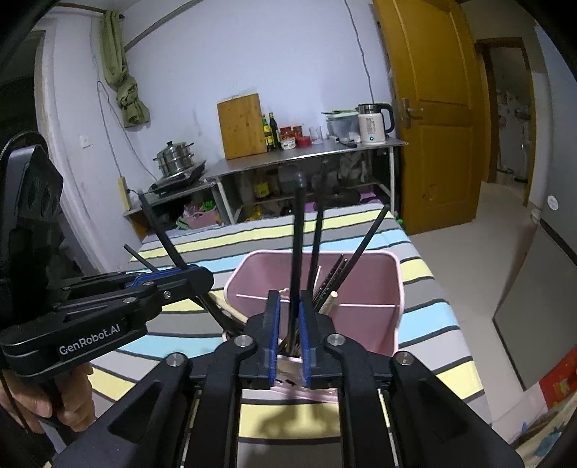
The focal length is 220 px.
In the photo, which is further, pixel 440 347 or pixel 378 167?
pixel 378 167

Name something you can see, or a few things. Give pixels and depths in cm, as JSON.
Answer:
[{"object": "steamer pot", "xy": [175, 158], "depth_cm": 121.5}, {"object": "pink divided utensil holder", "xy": [364, 284], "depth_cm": 20.5}]

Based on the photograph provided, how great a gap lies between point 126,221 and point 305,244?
138.0 cm

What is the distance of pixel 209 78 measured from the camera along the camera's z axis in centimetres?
119.9

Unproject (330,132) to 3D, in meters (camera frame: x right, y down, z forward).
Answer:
(0.307, -0.761, 1.398)

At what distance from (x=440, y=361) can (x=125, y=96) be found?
2001 millimetres

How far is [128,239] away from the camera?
1.249 meters

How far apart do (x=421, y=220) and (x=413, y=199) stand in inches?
7.70

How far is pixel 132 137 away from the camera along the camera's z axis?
1295 millimetres

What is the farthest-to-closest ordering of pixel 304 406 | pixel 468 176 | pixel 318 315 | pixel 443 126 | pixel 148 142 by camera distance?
pixel 148 142 > pixel 468 176 > pixel 443 126 > pixel 304 406 > pixel 318 315

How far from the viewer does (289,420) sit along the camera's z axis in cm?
18.7

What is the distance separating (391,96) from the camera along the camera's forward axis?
4.117ft

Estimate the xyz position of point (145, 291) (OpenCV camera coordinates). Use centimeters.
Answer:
(-7.3, 2.6, 9.7)

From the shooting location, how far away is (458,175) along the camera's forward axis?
1.225 m

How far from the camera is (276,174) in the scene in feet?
4.885

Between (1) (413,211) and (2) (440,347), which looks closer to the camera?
(2) (440,347)

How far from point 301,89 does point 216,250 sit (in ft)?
4.368

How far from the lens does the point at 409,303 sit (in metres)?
0.278
